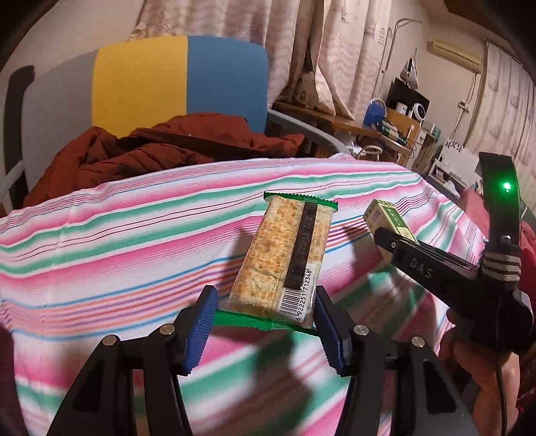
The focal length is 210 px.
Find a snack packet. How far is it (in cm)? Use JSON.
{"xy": [274, 285], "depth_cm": 10.7}
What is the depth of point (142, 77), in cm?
47.7
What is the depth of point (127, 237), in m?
0.163
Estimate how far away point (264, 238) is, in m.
0.127
